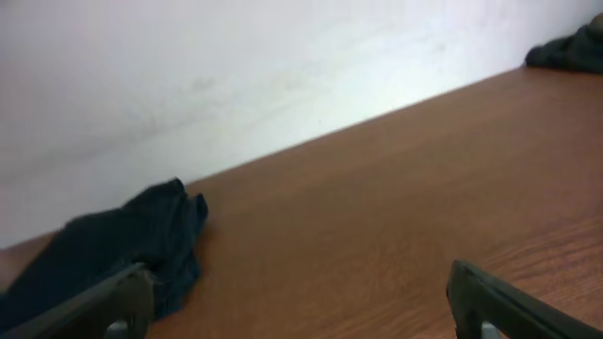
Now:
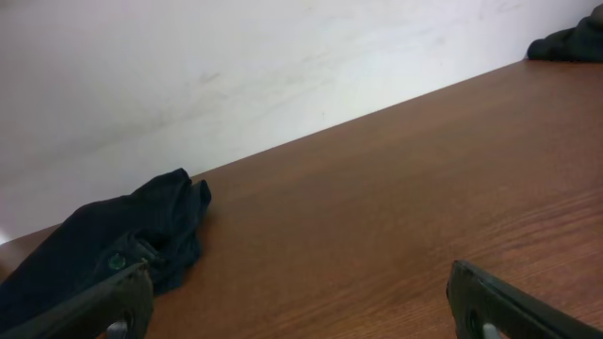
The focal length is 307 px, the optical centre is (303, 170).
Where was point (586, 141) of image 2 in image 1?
[587, 162]
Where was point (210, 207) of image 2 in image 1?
[207, 221]
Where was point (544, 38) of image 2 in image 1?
[542, 45]
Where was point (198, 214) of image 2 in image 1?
[195, 231]
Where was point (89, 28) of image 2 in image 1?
[75, 33]
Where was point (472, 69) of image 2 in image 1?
[471, 75]
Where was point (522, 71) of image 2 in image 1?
[521, 79]
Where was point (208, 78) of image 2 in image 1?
[203, 85]
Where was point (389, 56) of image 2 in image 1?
[389, 63]
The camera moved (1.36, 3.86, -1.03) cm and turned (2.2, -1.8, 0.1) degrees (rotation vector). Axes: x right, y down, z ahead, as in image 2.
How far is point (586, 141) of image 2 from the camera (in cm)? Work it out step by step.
Same point in image 1: (587, 162)
Lens distortion: small
Without the rotation = (587, 162) rotated by (-2.2, 1.8, -0.1) degrees = (605, 173)
Parallax in y = 173 - 141 = 32 px
Pixels from centre = 173 - 170 = 3 px
Depth = (focal length × move down - pixels from centre × move ahead) / parallax = (307 × 3.86 - 3 × (-1.03)) / 32 = (1185.02 - (-3.09)) / 32 = 1188.11 / 32 = 37.1 cm
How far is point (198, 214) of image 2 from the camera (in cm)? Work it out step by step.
Same point in image 1: (195, 231)
Lens distortion: small
Without the rotation = (195, 231) rotated by (-2.2, 1.8, -0.1) degrees = (205, 243)
Parallax in y = 243 - 214 = 29 px
Pixels from centre = 243 - 170 = 73 px
Depth = (focal length × move down - pixels from centre × move ahead) / parallax = (307 × 3.86 - 73 × (-1.03)) / 29 = (1185.02 - (-75.19)) / 29 = 1260.21 / 29 = 43.5 cm
